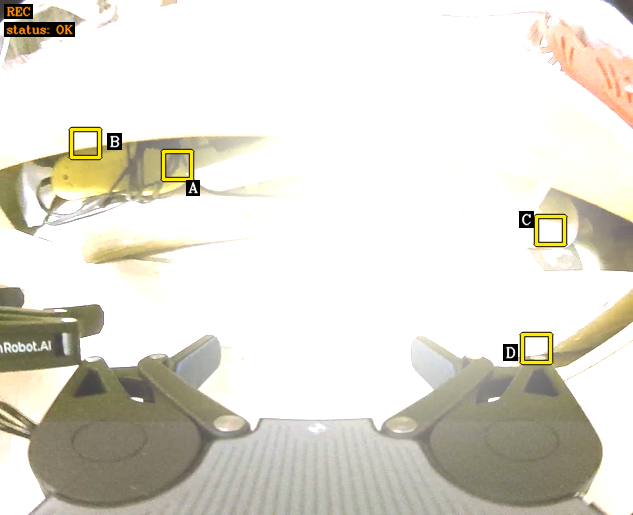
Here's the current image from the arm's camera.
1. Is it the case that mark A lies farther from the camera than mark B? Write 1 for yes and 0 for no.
1
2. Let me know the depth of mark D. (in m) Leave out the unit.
0.28
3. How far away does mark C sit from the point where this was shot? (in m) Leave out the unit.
0.20
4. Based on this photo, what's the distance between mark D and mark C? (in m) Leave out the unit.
0.17
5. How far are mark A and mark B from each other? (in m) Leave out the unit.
0.13
